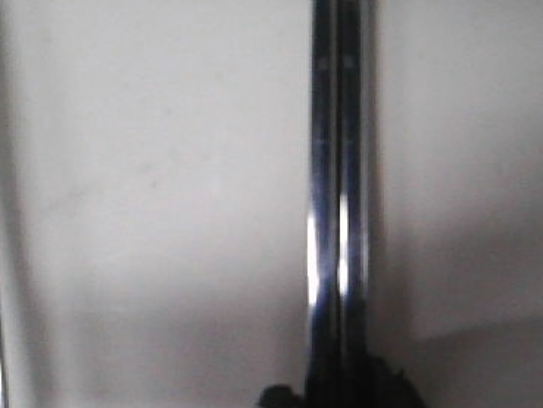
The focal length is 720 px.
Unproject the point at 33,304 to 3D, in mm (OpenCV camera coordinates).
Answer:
(-42, 18, 132)

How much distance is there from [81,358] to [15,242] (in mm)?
24

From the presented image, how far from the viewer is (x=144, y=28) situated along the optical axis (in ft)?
0.397

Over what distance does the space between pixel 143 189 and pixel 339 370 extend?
4.5 centimetres

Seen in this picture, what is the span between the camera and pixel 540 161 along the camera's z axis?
112mm

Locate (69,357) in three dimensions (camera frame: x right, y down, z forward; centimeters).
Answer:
(-3.6, 2.8, 13.3)

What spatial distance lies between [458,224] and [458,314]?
0.015 meters

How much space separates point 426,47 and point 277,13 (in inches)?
0.94

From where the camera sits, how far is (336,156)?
0.383ft

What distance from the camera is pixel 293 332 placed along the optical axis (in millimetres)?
123

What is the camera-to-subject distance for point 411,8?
112 mm

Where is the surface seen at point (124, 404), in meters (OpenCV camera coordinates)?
(-0.026, 0.036, 0.132)

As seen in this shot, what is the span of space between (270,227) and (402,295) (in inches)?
0.98

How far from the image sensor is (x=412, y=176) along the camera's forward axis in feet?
0.380

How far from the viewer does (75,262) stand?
0.425 ft

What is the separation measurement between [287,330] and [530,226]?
0.144 ft

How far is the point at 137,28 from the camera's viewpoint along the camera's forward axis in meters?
0.121

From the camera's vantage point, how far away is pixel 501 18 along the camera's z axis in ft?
0.361
